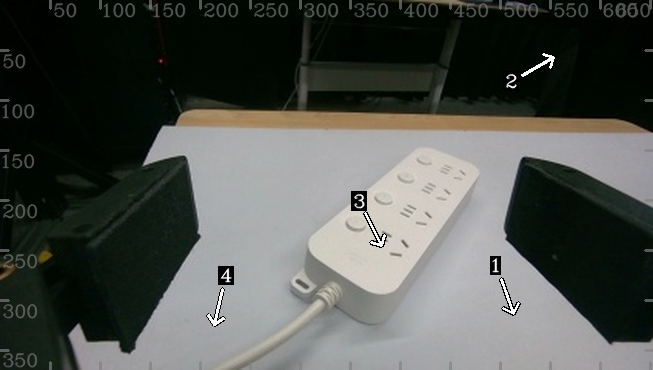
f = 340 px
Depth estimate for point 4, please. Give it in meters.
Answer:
About 0.207 m
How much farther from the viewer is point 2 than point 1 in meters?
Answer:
About 1.232 m
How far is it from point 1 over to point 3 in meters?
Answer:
About 0.105 m
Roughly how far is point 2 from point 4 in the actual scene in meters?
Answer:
About 1.778 m
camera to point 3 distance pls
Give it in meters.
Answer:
About 0.233 m
